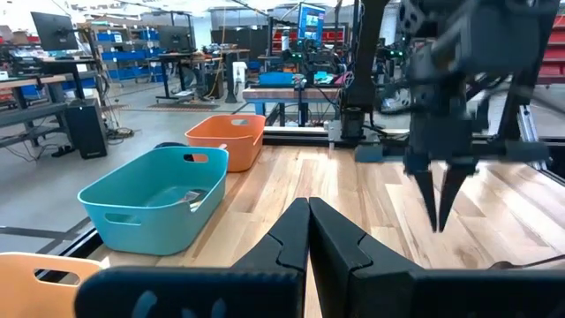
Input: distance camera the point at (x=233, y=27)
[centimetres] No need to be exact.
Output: ~491 centimetres
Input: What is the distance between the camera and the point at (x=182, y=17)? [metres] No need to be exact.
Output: ~4.97 metres
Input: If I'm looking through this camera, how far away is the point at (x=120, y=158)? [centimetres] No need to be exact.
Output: ~308 centimetres
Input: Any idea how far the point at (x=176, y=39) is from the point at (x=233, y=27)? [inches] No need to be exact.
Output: ~42 inches
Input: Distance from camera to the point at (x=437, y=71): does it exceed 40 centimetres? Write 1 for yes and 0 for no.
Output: 0
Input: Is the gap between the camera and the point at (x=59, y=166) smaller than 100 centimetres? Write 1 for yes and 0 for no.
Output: 0
